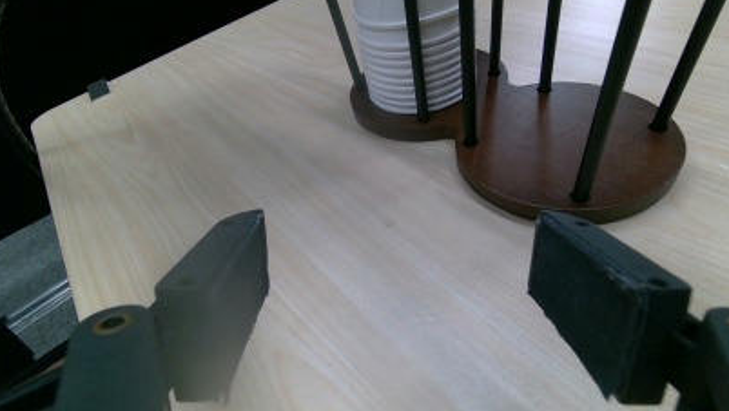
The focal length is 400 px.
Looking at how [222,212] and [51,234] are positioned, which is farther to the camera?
[51,234]

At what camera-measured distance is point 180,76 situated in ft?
1.327

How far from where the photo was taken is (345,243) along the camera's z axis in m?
0.200

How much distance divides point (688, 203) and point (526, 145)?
0.074m

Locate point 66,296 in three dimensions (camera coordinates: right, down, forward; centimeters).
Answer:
(-88.4, 26.9, 115.4)

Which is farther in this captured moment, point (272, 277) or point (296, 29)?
point (296, 29)

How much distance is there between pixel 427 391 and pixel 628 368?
88mm

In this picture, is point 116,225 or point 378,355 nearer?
point 378,355

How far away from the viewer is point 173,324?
2.62 inches

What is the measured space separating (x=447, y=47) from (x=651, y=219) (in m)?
0.133

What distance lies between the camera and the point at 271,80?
1.152ft

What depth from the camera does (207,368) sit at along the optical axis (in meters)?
0.070

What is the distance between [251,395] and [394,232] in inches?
3.80

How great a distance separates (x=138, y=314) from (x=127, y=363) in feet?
0.043

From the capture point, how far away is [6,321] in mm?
1136

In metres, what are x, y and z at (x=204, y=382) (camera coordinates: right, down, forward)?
(-0.029, 0.032, 0.070)

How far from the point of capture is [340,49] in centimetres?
36.7

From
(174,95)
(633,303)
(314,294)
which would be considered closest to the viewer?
(633,303)

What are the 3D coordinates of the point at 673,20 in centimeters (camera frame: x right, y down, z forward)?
(22.1, -13.2, 28.1)

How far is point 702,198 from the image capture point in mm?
175

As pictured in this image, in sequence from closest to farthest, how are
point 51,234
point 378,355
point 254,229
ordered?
1. point 254,229
2. point 378,355
3. point 51,234

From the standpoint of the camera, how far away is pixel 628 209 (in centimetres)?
17.1

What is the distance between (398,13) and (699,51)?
0.134 meters
